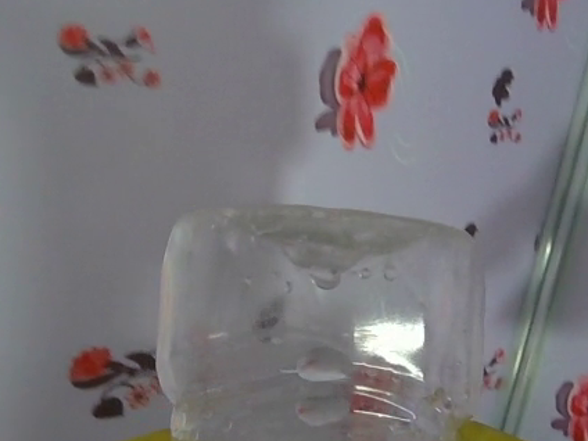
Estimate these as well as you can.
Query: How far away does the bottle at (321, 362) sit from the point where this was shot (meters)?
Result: Around 0.085 meters.
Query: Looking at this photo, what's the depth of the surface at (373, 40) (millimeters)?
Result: Estimated at 501 millimeters.
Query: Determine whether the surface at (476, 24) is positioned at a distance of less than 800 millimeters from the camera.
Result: Yes
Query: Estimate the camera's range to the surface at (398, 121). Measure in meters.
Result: The depth is 0.539 meters.
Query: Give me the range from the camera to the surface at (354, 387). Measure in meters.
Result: 0.084 meters from the camera.
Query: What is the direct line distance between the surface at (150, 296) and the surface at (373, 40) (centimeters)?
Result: Best guess: 29.8 centimeters.
